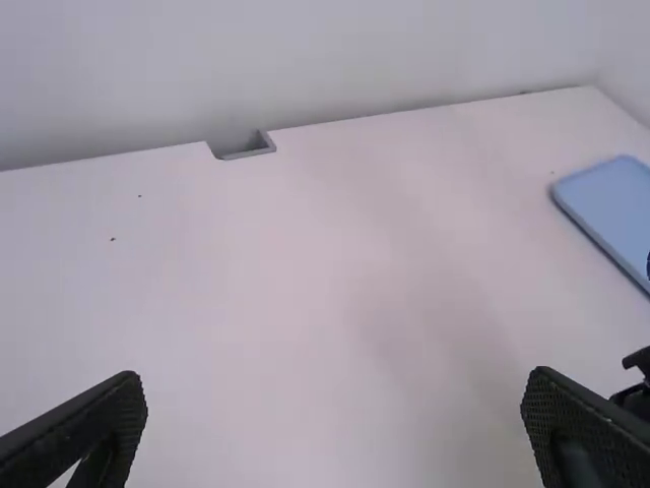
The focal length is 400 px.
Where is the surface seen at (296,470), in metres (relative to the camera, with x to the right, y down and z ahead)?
(-0.024, 0.140, 0.247)

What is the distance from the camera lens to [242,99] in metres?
0.403

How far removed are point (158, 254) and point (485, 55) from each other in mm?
520

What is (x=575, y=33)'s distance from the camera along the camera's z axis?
64.3 cm

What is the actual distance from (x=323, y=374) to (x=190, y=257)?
138 mm

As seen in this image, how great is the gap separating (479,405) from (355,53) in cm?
37.2

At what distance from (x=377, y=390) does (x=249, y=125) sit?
306 millimetres

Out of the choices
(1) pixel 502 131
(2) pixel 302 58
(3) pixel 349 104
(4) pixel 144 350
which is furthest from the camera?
(1) pixel 502 131

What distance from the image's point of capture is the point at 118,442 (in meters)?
0.083

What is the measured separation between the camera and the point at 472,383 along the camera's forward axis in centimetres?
32.2

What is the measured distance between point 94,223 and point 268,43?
222mm

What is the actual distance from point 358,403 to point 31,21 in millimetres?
344

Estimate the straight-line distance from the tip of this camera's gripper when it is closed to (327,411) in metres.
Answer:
0.196

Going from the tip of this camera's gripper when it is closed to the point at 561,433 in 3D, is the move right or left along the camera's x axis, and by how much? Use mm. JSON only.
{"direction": "right", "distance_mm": 46}

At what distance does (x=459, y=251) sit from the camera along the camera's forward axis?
40.8 centimetres

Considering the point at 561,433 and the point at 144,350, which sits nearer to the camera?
the point at 561,433

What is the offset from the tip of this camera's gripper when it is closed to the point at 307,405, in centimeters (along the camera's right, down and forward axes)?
(-1.9, 7.4, 17.8)

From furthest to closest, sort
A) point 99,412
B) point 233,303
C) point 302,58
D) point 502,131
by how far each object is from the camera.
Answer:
point 502,131
point 302,58
point 233,303
point 99,412

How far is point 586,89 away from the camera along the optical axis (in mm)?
804

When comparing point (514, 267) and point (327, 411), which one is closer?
point (327, 411)

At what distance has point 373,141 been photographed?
1.570 feet

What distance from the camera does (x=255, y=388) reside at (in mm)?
269

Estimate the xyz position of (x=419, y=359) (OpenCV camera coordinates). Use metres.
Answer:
(0.070, 0.090, 0.321)

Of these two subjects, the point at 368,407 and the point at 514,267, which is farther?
the point at 514,267

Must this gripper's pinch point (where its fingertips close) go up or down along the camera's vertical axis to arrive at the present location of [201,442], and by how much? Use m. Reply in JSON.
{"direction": "down", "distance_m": 0.085}

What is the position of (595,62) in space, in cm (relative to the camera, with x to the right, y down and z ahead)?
(51.2, -36.2, 76.8)

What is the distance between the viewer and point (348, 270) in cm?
35.2
